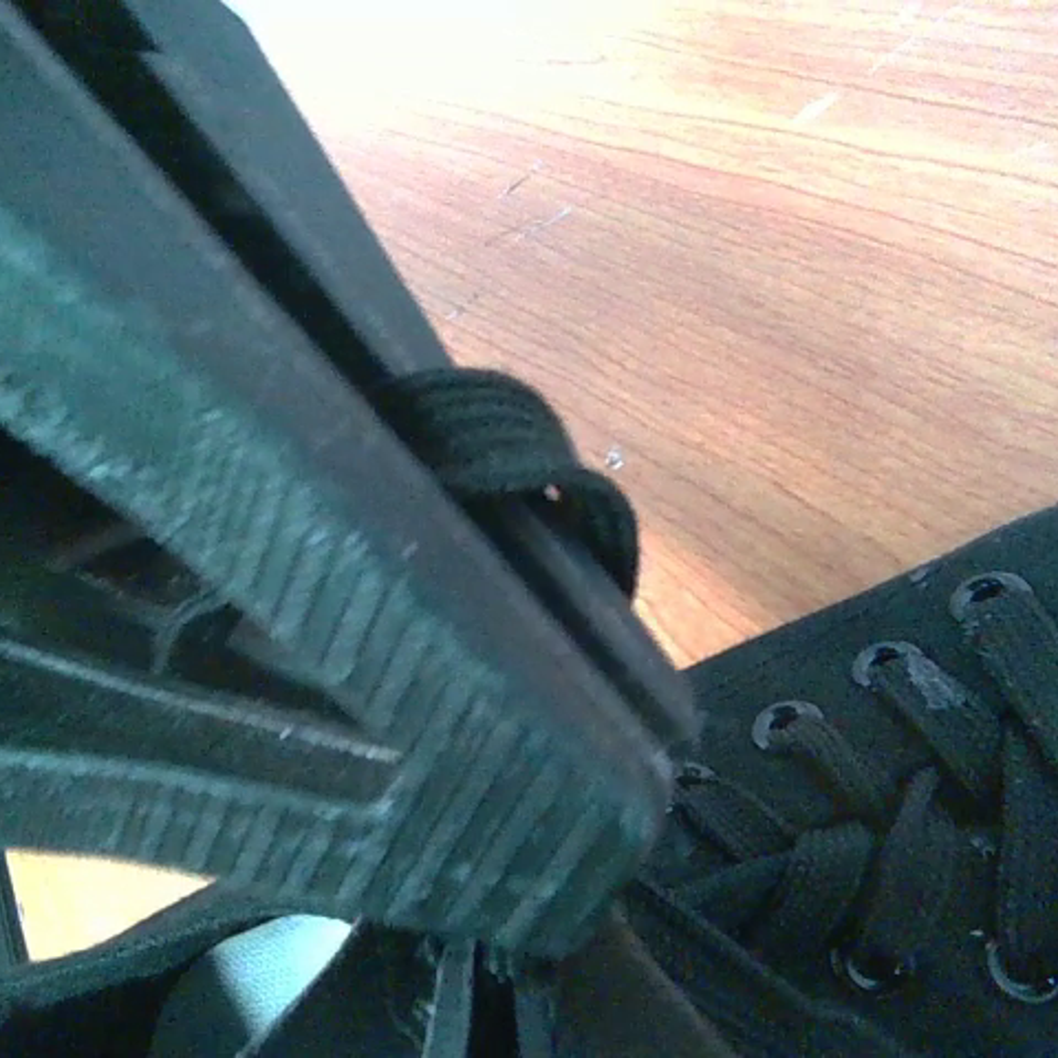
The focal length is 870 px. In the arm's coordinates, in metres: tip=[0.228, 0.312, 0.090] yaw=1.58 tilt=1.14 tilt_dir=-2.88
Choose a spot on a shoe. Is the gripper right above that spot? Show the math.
Shoe: at (924, 847)
Going straight down, the gripper lands at: (491, 833)
Error right in the picture: about 0.042 m
Error up in the picture: about 0.002 m
Picture right, in the arm's axes = (cos(yaw), sin(yaw)) = (cos(1.58), sin(1.58)) = (-0.009, 1.000)
Picture up, in the arm's axes = (-sin(yaw), cos(yaw)) = (-1.000, -0.009)
Move = error right * picture right + error up * picture up = 0.042 * (-0.009, 1.000) + 0.002 * (-1.000, -0.009) = (-0.002, 0.042) m
Goal = tip + move = (0.228, 0.312) + (-0.002, 0.042) = (0.226, 0.354) m
Distance to move = sqrt((-0.002)^2 + 0.042^2) = 0.042 m
Lined up (within 0.02 m)? 0.042 >= 0.02, so no
